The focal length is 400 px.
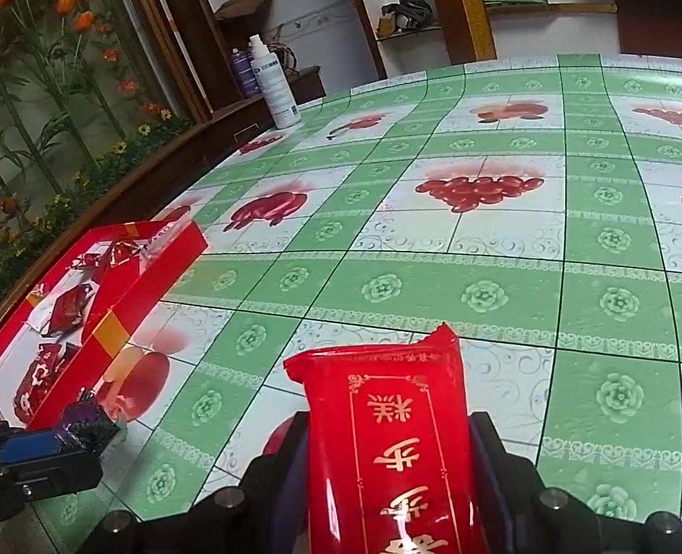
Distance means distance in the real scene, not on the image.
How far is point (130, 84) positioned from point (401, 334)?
4.723 feet

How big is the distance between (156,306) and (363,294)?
0.193m

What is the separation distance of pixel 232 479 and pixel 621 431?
0.165 m

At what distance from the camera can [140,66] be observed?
1.163 m

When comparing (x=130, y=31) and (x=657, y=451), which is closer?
(x=657, y=451)

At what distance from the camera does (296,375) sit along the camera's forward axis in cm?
12.9

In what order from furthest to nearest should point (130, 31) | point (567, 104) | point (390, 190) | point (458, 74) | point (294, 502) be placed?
point (130, 31), point (458, 74), point (567, 104), point (390, 190), point (294, 502)

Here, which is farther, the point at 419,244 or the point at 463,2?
the point at 463,2

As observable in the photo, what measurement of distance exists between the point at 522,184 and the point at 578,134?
11.5cm

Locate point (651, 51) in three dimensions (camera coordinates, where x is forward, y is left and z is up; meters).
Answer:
(0.928, -1.077, 0.886)

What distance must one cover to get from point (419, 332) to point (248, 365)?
3.81 inches

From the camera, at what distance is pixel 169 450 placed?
184mm

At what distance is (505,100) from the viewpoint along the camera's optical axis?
1.395 ft

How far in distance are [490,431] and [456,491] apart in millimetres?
20

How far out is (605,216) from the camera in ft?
0.662

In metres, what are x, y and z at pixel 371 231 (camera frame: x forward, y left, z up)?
(0.273, -0.021, 0.032)

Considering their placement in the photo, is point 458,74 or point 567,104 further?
point 458,74

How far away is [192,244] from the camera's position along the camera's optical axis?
346 millimetres

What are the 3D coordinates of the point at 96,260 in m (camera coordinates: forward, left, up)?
(0.409, 0.295, 0.027)

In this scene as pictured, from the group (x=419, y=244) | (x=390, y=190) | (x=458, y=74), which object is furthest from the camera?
(x=458, y=74)

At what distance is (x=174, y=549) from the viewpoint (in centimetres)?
6.4

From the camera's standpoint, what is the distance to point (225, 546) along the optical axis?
6.1 cm

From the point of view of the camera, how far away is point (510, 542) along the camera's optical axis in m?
0.061
